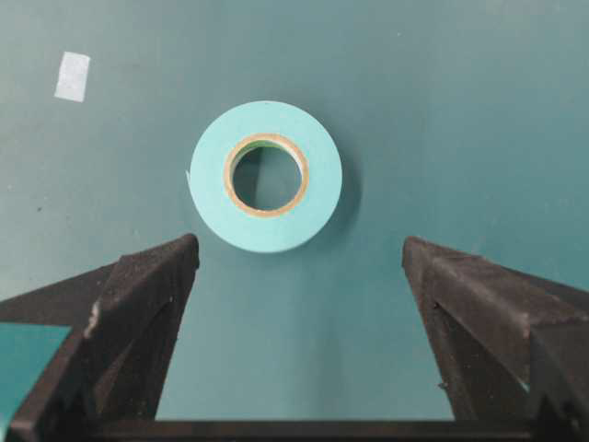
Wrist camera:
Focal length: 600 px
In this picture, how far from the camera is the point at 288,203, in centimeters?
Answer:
The camera is 21 cm from the point at 288,203.
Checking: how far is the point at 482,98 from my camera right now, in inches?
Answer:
Roughly 9 in.
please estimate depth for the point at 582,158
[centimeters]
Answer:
I'd say 22 cm.
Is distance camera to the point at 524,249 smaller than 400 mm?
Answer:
yes
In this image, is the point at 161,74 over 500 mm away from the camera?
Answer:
no
